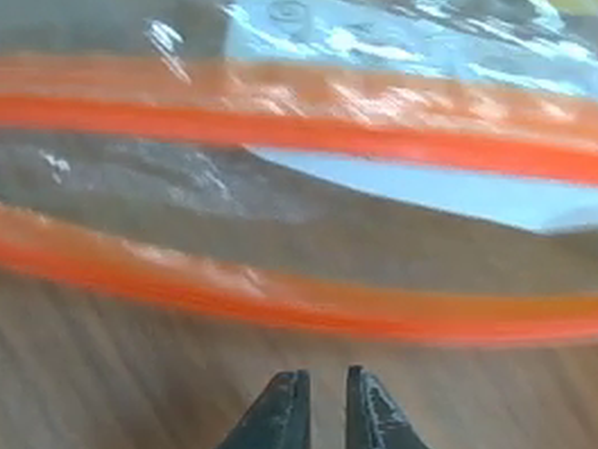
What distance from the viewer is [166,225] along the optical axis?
20.4 centimetres

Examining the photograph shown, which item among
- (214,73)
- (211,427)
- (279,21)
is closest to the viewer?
(214,73)

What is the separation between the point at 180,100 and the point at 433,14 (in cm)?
11.7

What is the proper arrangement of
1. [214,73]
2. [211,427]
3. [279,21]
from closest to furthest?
[214,73], [211,427], [279,21]

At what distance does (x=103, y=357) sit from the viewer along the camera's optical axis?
0.195m

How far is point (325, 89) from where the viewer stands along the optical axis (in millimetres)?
125

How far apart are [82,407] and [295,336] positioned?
0.049 meters

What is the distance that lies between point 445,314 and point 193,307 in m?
0.056

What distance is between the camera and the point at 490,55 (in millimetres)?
222

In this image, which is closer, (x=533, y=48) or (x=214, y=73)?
(x=214, y=73)

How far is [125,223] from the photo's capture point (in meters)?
0.202

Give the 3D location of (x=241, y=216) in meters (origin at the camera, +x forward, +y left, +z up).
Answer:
(0.207, 0.013, 0.002)

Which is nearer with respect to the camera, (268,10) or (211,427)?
(211,427)

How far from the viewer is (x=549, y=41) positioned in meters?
0.226

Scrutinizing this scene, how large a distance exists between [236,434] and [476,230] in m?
0.118

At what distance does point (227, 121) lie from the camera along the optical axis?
0.405 feet

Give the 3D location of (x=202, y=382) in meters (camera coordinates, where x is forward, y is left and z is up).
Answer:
(0.198, 0.021, -0.035)

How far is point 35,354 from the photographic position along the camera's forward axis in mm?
193

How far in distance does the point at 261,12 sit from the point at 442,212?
0.211 ft

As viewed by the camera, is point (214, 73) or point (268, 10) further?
point (268, 10)

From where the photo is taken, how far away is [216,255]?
204 millimetres

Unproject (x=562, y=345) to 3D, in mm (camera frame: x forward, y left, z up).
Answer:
(213, -64, -30)

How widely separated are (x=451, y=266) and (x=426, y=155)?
0.091m
